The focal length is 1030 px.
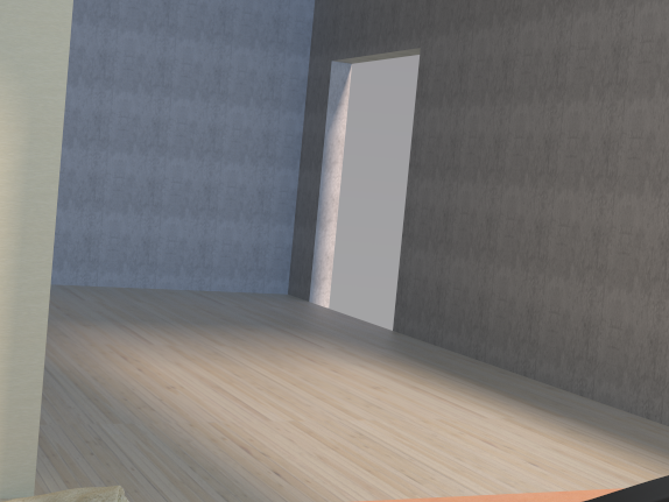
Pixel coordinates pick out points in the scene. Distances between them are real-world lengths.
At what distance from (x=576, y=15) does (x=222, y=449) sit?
11.2ft

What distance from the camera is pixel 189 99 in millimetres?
8664

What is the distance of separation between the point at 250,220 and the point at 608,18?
413 centimetres

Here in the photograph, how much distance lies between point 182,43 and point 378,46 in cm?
172

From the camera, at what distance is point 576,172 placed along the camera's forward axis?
5869 millimetres

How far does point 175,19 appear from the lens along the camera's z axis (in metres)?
8.54

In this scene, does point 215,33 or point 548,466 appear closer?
point 548,466

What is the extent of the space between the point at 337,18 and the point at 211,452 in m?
5.56

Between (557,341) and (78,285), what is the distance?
4.16m

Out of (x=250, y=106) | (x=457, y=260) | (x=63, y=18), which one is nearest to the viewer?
(x=63, y=18)

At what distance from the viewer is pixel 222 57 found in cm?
875

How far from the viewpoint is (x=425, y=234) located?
7241mm

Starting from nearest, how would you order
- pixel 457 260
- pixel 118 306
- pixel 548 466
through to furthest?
pixel 548 466
pixel 457 260
pixel 118 306

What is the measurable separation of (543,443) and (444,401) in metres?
0.77

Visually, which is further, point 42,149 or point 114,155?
point 114,155

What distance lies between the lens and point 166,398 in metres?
4.64

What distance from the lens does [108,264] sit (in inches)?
335

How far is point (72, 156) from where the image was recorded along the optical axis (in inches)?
326

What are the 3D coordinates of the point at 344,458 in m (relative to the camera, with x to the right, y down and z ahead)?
(0.04, 0.79, 3.95)

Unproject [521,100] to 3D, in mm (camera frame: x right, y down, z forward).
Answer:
(1136, -917, 6350)

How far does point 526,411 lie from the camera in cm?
517

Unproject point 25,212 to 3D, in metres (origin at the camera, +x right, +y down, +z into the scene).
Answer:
(-0.92, -0.11, 3.03)

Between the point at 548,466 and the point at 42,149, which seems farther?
the point at 548,466
